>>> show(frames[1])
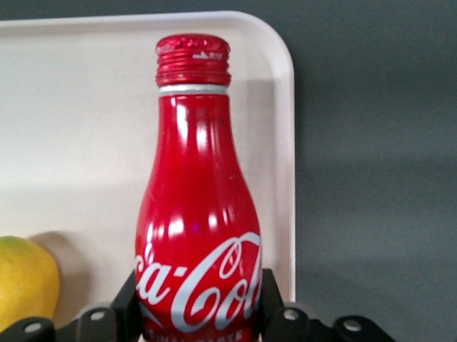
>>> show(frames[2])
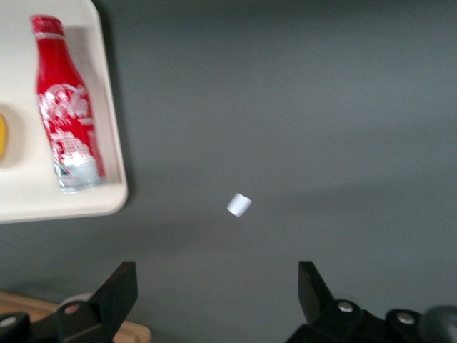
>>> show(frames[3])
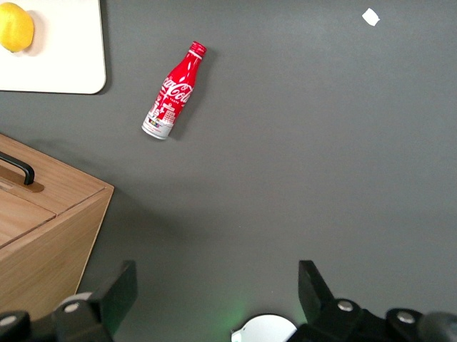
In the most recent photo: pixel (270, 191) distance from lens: 57.6 cm
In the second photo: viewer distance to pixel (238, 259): 39.8 cm
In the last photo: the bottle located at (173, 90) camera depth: 48.5 cm
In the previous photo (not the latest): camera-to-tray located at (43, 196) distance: 36.0 cm
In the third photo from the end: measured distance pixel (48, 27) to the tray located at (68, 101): 4.3 cm
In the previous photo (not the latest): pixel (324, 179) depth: 37.8 cm
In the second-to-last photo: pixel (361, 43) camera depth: 34.1 cm
